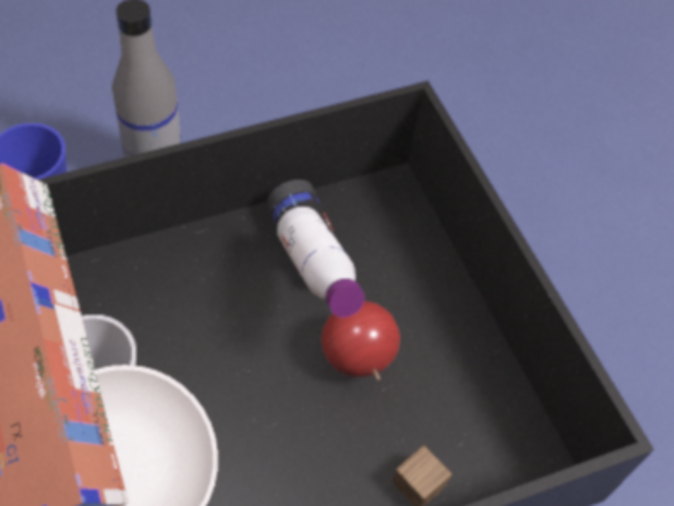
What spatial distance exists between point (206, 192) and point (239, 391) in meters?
0.202

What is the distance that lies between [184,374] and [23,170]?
0.272 metres

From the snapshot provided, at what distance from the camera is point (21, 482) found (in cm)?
59.8

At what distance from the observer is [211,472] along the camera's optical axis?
2.357 feet

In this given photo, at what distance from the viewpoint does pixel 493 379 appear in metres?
0.858

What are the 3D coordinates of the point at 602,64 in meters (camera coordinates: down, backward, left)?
(-0.225, -1.100, -0.316)

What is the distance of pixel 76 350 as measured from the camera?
653 millimetres

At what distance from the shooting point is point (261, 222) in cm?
93.5

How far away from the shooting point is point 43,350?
0.619m

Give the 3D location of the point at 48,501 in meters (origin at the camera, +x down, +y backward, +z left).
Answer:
(0.161, -0.586, 0.186)

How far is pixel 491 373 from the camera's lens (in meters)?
0.862

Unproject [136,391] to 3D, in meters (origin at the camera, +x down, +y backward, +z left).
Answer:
(0.113, -0.740, 0.164)

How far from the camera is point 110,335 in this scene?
2.580 feet

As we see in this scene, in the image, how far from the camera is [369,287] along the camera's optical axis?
90.2 cm
